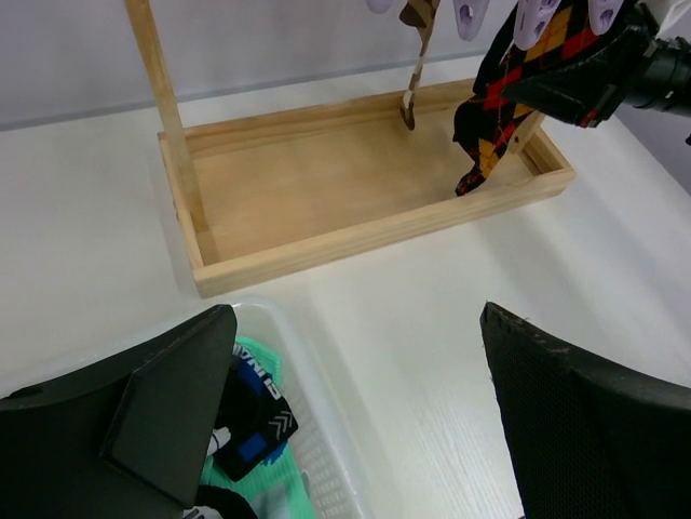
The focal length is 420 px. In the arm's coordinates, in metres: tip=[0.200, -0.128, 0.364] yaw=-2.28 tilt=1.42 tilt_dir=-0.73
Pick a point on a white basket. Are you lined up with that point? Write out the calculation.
White basket: at (322, 446)
Where the gripper would land if lowered vertically: (315, 437)
Error right in the image ~ 0.006 m
Error up in the image ~ -0.007 m
Image right, in the arm's axes = (cos(yaw), sin(yaw)) = (cos(-2.28), sin(-2.28)) = (-0.651, -0.759)
Image up, in the arm's axes = (-sin(yaw), cos(yaw)) = (0.759, -0.651)
Move = error right * image right + error up * image up = 0.006 * (-0.651, -0.759) + (-0.007) * (0.759, -0.651) = (-0.009, 0.000) m
New position = tip + move = (0.200, -0.128) + (-0.009, 0.000) = (0.191, -0.128) m
Distance to move = sqrt((-0.009)**2 + 0.000**2) = 0.009 m
Lined up (within 0.02 m)? 0.009 < 0.02, so yes
